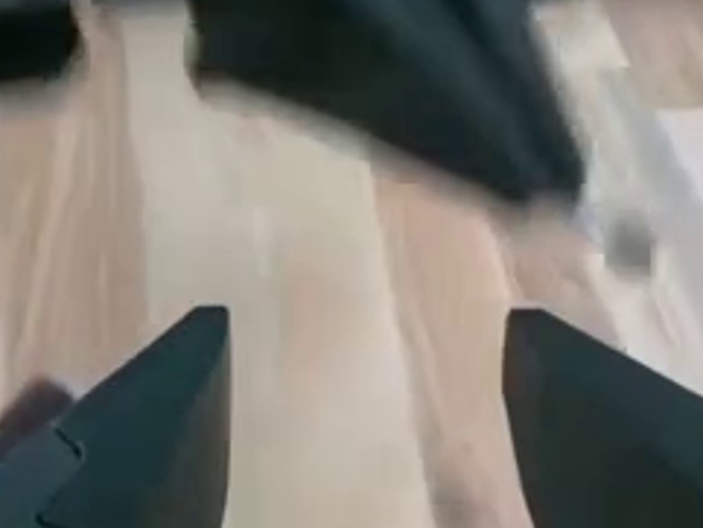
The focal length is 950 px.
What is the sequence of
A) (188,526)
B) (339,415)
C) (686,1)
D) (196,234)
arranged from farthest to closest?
(686,1) → (196,234) → (339,415) → (188,526)

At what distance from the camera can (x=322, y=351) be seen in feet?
1.072

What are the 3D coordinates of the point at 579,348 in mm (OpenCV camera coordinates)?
(22, 8, 95)

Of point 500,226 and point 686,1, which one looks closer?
point 500,226

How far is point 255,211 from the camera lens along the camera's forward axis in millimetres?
362

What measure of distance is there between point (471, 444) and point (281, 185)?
12.6 centimetres

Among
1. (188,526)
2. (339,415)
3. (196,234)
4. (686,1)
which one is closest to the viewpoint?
(188,526)

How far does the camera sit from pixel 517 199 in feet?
0.547

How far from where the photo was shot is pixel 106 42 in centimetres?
41.7

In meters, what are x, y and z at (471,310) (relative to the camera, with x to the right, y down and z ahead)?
(0.042, 0.016, 0.344)

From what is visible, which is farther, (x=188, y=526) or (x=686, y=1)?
(x=686, y=1)

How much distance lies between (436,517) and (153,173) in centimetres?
16.9

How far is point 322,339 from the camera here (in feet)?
1.081

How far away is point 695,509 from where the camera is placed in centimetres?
7.0

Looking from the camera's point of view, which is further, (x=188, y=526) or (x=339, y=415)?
(x=339, y=415)

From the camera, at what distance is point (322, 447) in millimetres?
304

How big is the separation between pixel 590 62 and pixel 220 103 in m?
0.172

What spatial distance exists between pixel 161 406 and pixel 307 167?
30.5 cm

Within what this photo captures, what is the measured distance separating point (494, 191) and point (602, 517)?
0.089 meters

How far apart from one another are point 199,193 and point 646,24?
0.239 m

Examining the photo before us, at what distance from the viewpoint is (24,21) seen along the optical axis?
19.1 cm

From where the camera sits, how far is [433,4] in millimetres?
175

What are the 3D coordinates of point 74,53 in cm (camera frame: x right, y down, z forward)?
(-6.0, -4.6, 19.9)
